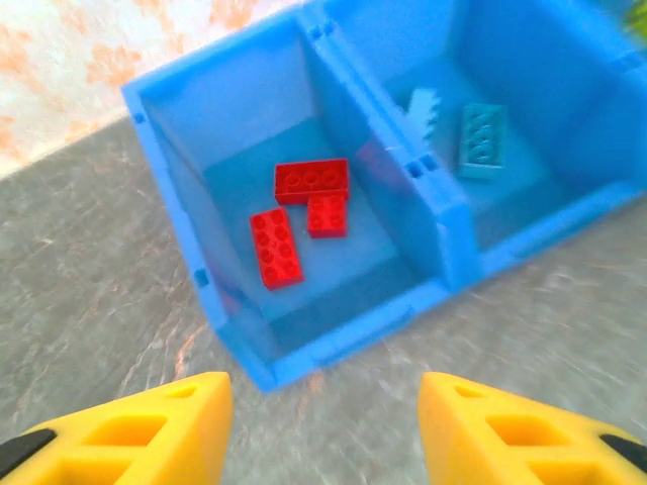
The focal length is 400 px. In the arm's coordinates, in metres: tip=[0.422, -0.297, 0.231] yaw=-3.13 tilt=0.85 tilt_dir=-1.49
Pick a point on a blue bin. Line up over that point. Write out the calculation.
Blue bin: at (315, 83)
Where the gripper would land: (351, 402)
Offset right in the picture ~ -0.019 m
Offset up in the picture ~ 0.250 m
Picture right, in the arm's axes = (cos(yaw), sin(yaw)) = (cos(-3.13), sin(-3.13)) = (-1.000, -0.012)
Picture up, in the arm's axes = (-sin(yaw), cos(yaw)) = (0.012, -1.000)
Move = offset right * picture right + offset up * picture up = -0.019 * (-1.000, -0.012) + 0.250 * (0.012, -1.000) = (0.022, -0.250) m
Target = tip + move = (0.422, -0.297) + (0.022, -0.250) = (0.444, -0.547) m
Length of the move = sqrt(0.022**2 + (-0.250)**2) = 0.251 m
Lined up to begin with (within 0.02 m)? 0.251 >= 0.02, so no
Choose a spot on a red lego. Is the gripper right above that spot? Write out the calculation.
Red lego: at (299, 181)
Where the gripper would land: (351, 402)
Offset right in the picture ~ -0.038 m
Offset up in the picture ~ 0.178 m
Picture right, in the arm's axes = (cos(yaw), sin(yaw)) = (cos(-3.13), sin(-3.13)) = (-1.000, -0.012)
Picture up, in the arm's axes = (-sin(yaw), cos(yaw)) = (0.012, -1.000)
Move = offset right * picture right + offset up * picture up = -0.038 * (-1.000, -0.012) + 0.178 * (0.012, -1.000) = (0.040, -0.178) m
Target = tip + move = (0.422, -0.297) + (0.040, -0.178) = (0.462, -0.475) m
Length of the move = sqrt(0.040**2 + (-0.178)**2) = 0.182 m
Lined up (within 0.02 m)? 0.182 >= 0.02, so no
